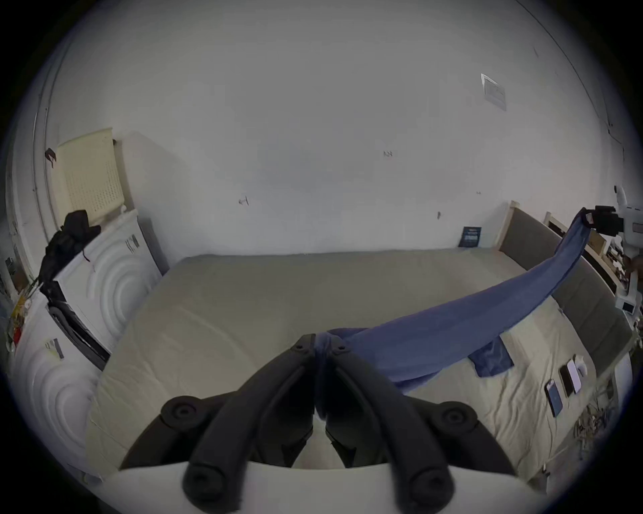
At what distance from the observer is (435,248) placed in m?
0.98

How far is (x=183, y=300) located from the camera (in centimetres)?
59.9

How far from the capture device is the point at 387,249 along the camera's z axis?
0.96 meters

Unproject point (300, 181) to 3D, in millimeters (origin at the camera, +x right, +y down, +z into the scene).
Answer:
(-90, -322, 755)

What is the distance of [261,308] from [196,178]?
0.66 m

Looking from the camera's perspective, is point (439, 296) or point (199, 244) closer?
point (439, 296)

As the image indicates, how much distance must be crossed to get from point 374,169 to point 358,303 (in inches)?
21.88

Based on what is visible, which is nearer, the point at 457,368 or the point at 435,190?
the point at 457,368

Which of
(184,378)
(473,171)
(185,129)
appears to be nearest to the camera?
(184,378)

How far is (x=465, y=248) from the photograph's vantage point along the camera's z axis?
94.3 cm

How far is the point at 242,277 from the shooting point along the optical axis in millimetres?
733

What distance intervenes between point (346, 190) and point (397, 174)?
24.2 centimetres

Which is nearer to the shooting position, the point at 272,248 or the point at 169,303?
the point at 169,303

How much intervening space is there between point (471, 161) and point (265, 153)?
1.01 m

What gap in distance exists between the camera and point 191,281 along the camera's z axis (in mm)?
690

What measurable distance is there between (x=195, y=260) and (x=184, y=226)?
0.20 m

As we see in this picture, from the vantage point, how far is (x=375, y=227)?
2.927ft

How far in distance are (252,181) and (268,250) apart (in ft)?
1.15

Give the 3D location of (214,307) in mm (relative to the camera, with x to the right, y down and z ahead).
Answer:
(-376, 173, 586)

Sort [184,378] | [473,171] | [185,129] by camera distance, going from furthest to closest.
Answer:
[473,171] > [185,129] > [184,378]

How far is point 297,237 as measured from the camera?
2.941 ft

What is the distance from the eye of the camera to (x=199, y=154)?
0.64 meters

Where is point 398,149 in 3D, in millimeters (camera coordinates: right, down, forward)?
(330, -468, 692)
